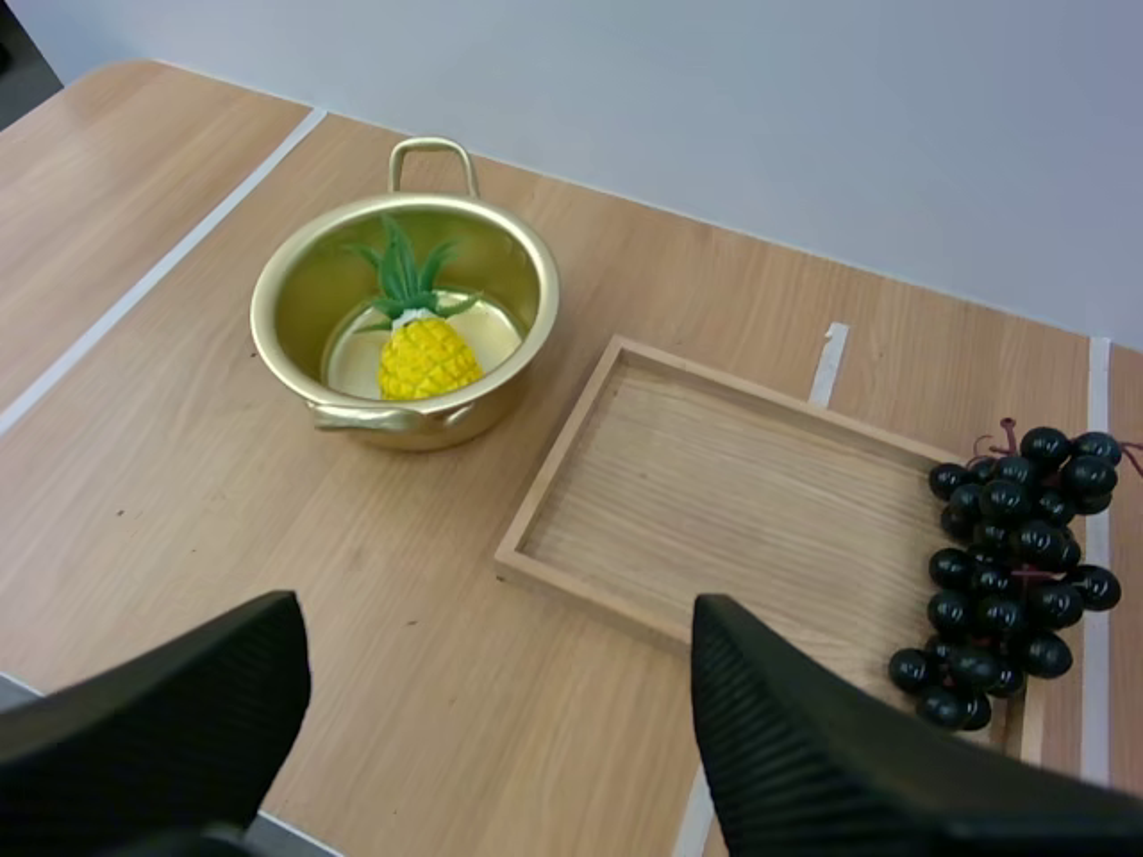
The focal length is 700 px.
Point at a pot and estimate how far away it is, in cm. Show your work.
Location: (315, 286)
Edge pixels: (327, 214), (500, 416)
Apparent span = √((500 - 327)² + (416 - 214)²) = 266 px
Real span ≈ 15.8 cm
Distance = focal length · real span / apparent span = 700 · 15.8 / 266 = 41.6 cm
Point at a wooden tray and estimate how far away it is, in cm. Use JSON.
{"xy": [688, 481], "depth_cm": 39.0}
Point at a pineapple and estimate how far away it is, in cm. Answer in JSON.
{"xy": [425, 357], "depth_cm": 37.3}
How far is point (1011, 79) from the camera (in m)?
0.359
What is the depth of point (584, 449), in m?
0.399
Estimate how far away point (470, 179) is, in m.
0.425
